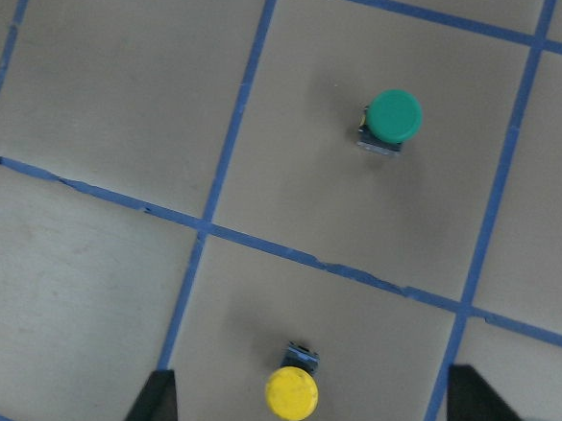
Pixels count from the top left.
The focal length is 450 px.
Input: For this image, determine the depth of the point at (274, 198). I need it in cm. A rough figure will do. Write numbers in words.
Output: Forty centimetres
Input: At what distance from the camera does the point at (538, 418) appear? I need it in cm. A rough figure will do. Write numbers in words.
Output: Thirty-seven centimetres
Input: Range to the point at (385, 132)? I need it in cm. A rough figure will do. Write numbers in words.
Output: Thirty-two centimetres
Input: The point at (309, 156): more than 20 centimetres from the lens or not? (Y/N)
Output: Y
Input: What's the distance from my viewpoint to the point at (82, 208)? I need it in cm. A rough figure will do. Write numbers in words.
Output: Forty-two centimetres
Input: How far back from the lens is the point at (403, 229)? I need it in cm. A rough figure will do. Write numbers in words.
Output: Thirty-nine centimetres
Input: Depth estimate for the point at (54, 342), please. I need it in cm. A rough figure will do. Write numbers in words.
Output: Forty-two centimetres
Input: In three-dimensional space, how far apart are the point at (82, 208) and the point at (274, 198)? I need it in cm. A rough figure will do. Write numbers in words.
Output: Eighteen centimetres
